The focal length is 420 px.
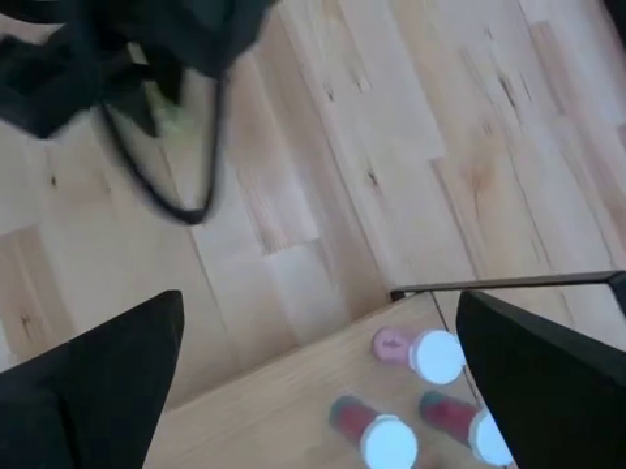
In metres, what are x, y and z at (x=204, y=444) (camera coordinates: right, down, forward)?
(-0.063, 0.121, 0.238)

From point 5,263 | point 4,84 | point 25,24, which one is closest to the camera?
point 4,84

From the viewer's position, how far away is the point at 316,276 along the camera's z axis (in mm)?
316

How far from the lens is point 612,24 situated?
1.412 feet

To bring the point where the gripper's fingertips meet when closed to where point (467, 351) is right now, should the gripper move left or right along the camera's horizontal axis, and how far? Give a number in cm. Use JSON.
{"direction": "right", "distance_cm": 3.4}

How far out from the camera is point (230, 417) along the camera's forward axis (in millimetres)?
244

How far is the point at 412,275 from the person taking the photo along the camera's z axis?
1.105 ft

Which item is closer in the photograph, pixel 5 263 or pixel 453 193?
pixel 5 263

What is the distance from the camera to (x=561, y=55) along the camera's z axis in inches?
16.10

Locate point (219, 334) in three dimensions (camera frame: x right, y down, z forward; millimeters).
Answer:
(-65, 69, 292)

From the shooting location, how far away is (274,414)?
25.1cm

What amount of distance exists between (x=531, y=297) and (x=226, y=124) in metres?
0.284

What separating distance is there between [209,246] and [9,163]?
145 millimetres

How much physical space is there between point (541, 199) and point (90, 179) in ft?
1.195

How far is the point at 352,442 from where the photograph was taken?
226mm

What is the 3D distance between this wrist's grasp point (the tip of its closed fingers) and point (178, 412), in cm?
17.2

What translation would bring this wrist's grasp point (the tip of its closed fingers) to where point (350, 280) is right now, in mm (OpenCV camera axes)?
(24, 16, 213)

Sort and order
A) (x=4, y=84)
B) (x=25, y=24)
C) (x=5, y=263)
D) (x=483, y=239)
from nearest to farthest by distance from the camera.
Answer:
(x=4, y=84)
(x=5, y=263)
(x=25, y=24)
(x=483, y=239)

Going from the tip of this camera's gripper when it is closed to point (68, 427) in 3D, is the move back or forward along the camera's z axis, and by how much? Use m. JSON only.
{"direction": "back", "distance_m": 0.052}

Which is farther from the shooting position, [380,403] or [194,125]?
[194,125]

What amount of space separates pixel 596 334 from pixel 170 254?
1.171ft

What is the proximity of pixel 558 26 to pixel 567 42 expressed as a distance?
0.056 feet

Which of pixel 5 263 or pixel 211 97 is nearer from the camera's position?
pixel 5 263

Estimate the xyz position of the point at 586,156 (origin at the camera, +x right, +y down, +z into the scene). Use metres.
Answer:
(0.246, -0.070, 0.399)

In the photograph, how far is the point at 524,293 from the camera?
0.361 m

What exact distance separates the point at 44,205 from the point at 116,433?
0.840 ft

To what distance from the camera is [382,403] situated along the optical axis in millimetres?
269
